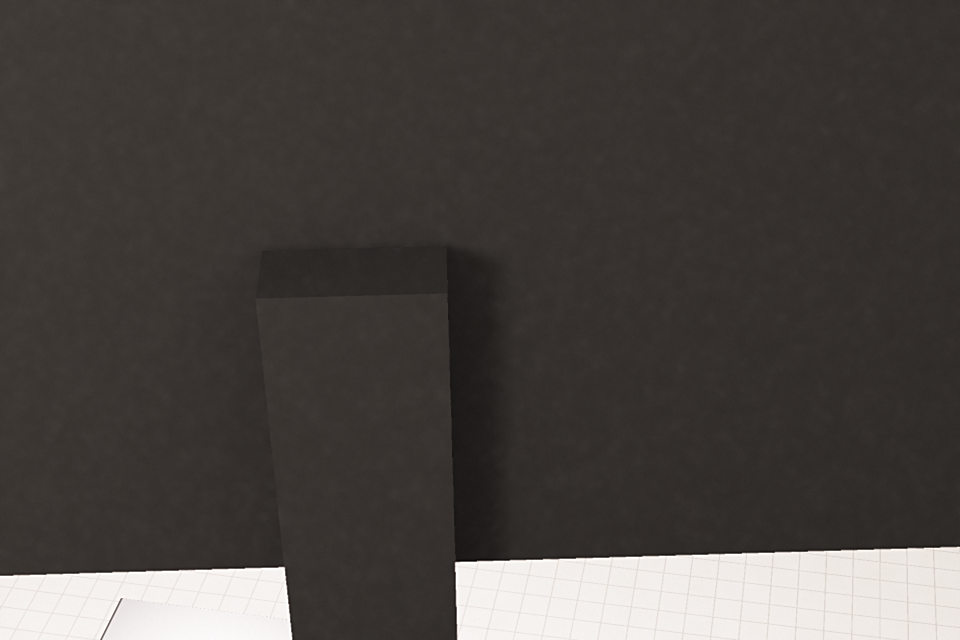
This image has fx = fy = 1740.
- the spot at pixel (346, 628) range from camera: 575mm
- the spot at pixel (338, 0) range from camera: 473mm
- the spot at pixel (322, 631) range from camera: 575mm
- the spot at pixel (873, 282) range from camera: 533mm
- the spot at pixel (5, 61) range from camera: 481mm
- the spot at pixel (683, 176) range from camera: 509mm
